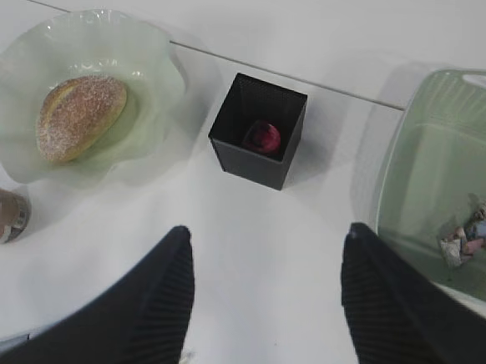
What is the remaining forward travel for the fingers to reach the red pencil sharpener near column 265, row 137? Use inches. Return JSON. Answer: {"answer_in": 12.8}
